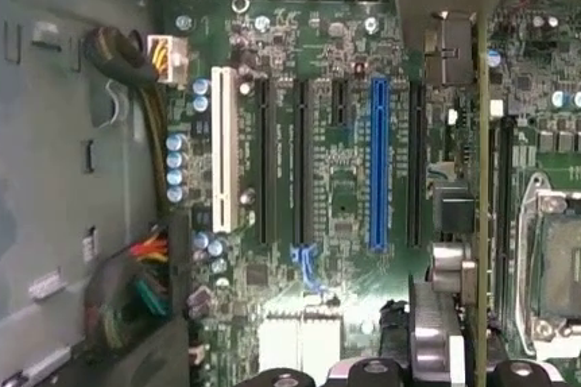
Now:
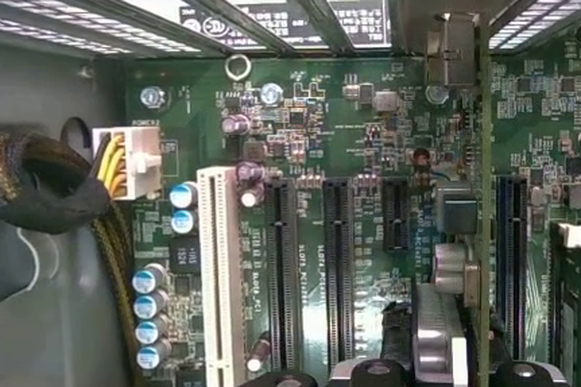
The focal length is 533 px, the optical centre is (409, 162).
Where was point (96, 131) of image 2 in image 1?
[149, 37]
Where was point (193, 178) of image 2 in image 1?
[208, 76]
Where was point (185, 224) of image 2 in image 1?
[202, 105]
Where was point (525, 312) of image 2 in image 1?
[425, 173]
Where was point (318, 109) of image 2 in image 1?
[292, 34]
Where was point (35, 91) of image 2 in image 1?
[116, 7]
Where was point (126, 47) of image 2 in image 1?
out of view
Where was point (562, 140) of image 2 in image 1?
hidden
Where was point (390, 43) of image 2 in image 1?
out of view
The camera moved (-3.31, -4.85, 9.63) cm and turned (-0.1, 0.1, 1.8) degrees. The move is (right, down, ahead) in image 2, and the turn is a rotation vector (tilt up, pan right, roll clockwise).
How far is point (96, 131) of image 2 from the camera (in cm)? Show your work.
In image 1: (149, 37)
Lens distortion: small
Without the rotation = (149, 37) rotated by (0.1, -0.1, -1.8) degrees = (144, 44)
Disparity in y = 44 - 131 = -87 px
Pixels from centre = 44 - 162 = -118 px
Depth = (focal length × move down - pixels from centre × move ahead) / disparity = (533 × (-4.85) - (-118) × 9.63) / (-87) = (-2585.05 - (-1136.34)) / (-87) = -1448.71 / (-87) = 16.7 cm
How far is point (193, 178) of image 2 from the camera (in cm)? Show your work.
In image 1: (208, 76)
Lens distortion: small
Without the rotation = (208, 76) rotated by (0.1, -0.1, -1.8) degrees = (204, 81)
Disparity in y = 81 - 178 = -97 px
Pixels from centre = 81 - 162 = -81 px
Depth = (focal length × move down - pixels from centre × move ahead) / disparity = (533 × (-4.85) - (-81) × 9.63) / (-97) = (-2585.05 - (-780.03)) / (-97) = -1805.02 / (-97) = 18.6 cm
